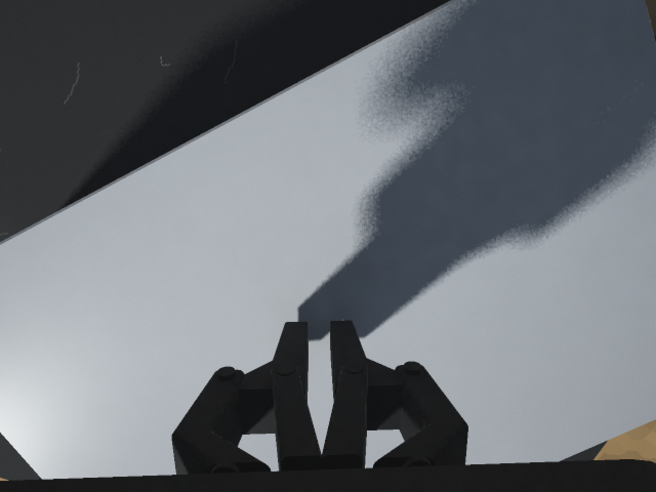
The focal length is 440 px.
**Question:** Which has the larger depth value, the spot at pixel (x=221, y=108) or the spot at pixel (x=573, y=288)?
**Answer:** The spot at pixel (x=221, y=108).

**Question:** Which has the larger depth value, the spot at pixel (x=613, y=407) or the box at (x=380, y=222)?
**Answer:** The spot at pixel (x=613, y=407).

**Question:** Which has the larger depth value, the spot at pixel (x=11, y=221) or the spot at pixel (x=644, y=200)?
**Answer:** The spot at pixel (x=11, y=221).

